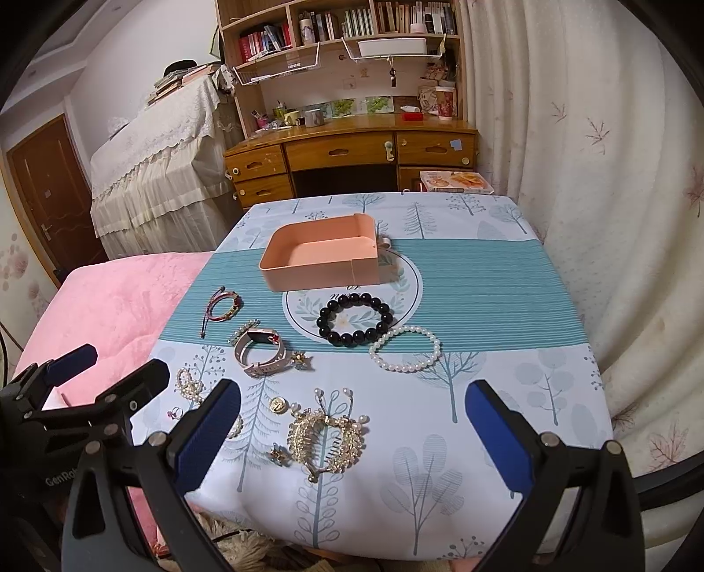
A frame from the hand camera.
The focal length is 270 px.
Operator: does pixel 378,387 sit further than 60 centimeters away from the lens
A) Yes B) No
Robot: B
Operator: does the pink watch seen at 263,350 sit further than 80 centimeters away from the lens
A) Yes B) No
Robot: B
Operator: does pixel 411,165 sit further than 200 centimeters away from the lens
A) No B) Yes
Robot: A
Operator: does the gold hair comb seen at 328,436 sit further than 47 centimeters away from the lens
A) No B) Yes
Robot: A
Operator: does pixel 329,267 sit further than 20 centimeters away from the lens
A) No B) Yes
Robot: B
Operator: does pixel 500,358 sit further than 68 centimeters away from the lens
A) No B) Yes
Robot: A
